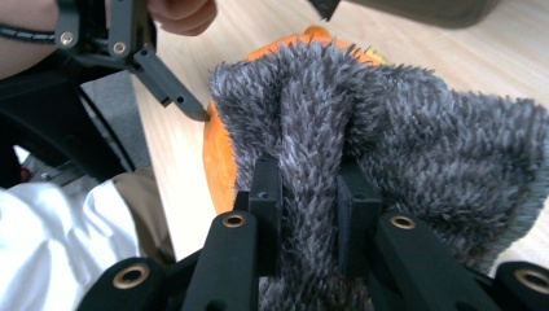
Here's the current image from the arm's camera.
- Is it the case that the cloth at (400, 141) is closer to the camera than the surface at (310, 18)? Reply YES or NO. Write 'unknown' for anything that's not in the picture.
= YES
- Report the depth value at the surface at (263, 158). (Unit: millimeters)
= 92
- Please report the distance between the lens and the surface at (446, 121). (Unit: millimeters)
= 82
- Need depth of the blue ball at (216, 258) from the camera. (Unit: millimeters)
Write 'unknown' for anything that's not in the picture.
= unknown
